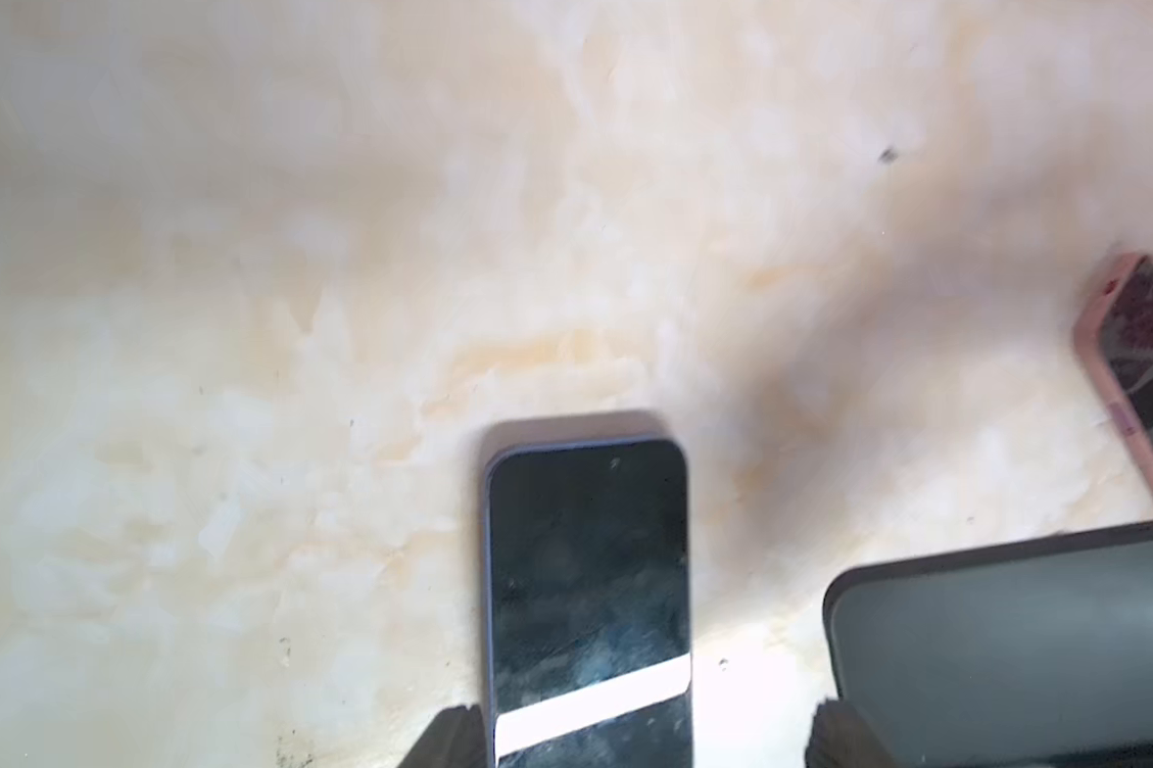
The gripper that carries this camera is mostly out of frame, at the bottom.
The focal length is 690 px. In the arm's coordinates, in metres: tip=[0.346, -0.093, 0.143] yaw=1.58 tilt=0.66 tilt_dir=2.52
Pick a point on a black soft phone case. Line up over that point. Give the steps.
Black soft phone case: pixel (1051, 656)
Where the gripper would land: (456, 556)
Error right in the image ≈ 0.153 m
Error up in the image ≈ -0.024 m
Image right, in the arm's axes = (cos(yaw), sin(yaw)) = (cos(1.58), sin(1.58)) = (-0.009, 1.000)
Image up, in the arm's axes = (-sin(yaw), cos(yaw)) = (-1.000, -0.009)
Move = error right * image right + error up * image up = 0.153 * (-0.009, 1.000) + (-0.024) * (-1.000, -0.009) = (0.023, 0.153) m
Goal = tip + move = (0.346, -0.093) + (0.023, 0.153) = (0.369, 0.060) m
Length of the move = sqrt(0.023^2 + 0.153^2) = 0.155 m
Already lined up (within 0.02 m)? 0.155 >= 0.02, so no
